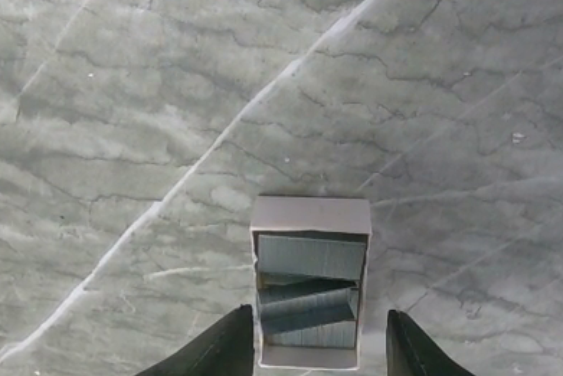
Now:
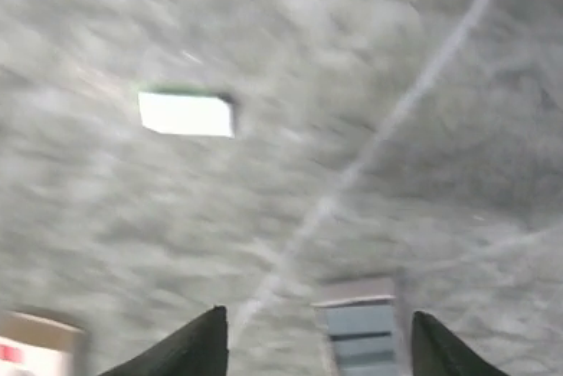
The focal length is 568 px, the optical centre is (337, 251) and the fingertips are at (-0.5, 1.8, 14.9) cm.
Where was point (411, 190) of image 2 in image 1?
[429, 73]
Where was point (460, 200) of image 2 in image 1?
[500, 103]
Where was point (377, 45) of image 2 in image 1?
out of view
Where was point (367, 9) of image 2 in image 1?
out of view
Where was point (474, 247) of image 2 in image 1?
[500, 178]
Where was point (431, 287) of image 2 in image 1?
[423, 224]
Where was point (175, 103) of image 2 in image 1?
out of view
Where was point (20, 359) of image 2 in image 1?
out of view
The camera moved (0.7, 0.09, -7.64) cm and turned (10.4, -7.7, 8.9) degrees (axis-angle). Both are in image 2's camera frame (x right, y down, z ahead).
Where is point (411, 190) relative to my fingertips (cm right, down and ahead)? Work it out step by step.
Match in image 1: (429, 73)
Lens distortion: small
With the camera's turn undone = (429, 73) rotated by (-10.4, 7.7, -8.9) degrees = (483, 160)
Disparity in x = 483 - 411 = 72 px
Pixels from centre = 483 - 337 = 146 px
Depth = (focal length * move right - pixels from centre * move ahead) / disparity = (568 * 0.7 - 146 * (-7.64)) / 72 = (397.6 - (-1115.44)) / 72 = 1513.04 / 72 = 21.0 cm
Right of the camera = (x - centre x) * depth / focal length = (411 - 337) * 21.0 / 568 = 2.7 cm
Down from the camera = (y - centre y) * depth / focal length = (190 - 251) * 21.0 / 568 = -2.3 cm
From the fingertips = (right, down, depth) - fingertips = (2.7, -2.3, 21.0) - (-0.5, 1.8, 14.9) = (3.2, -4.1, 6.1) cm
Between the fingers? no
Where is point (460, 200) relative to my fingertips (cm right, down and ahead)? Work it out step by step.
Match in image 1: (500, 103)
Lens distortion: small
With the camera's turn undone = (500, 103) rotated by (-10.4, 7.7, -8.9) degrees = (561, 175)
Disparity in x = 561 - 460 = 101 px
Pixels from centre = 561 - 337 = 224 px
Depth = (focal length * move right - pixels from centre * move ahead) / disparity = (568 * 0.7 - 224 * (-7.64)) / 101 = (397.6 - (-1711.36)) / 101 = 2108.96 / 101 = 20.9 cm
Right of the camera = (x - centre x) * depth / focal length = (460 - 337) * 20.9 / 568 = 4.5 cm
Down from the camera = (y - centre y) * depth / focal length = (200 - 251) * 20.9 / 568 = -1.9 cm
From the fingertips = (right, down, depth) - fingertips = (4.5, -1.9, 20.9) - (-0.5, 1.8, 14.9) = (5.0, -3.7, 6.0) cm
Between the fingers? no
